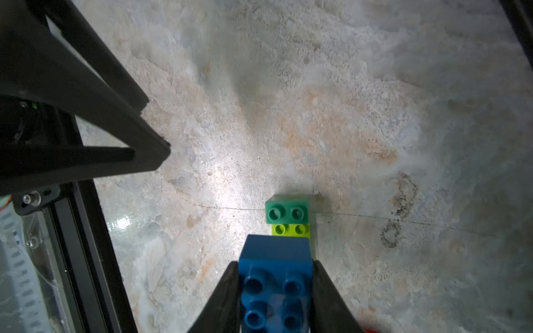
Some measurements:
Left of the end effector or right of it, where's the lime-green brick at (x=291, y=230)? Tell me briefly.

Right, that's it.

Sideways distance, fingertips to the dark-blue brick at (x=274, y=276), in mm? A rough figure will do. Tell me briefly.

For the dark-blue brick at (x=274, y=276): 1 mm right.

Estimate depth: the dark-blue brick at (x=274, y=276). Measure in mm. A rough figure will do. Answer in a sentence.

That's 84 mm.

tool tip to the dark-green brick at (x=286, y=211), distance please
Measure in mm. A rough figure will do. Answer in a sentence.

Distance is 53 mm.

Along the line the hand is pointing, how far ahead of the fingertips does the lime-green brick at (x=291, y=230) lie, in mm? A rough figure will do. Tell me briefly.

Looks like 48 mm.

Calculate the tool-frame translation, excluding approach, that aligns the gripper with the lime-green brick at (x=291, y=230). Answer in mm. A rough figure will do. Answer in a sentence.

Go 15 mm right and 21 mm down.

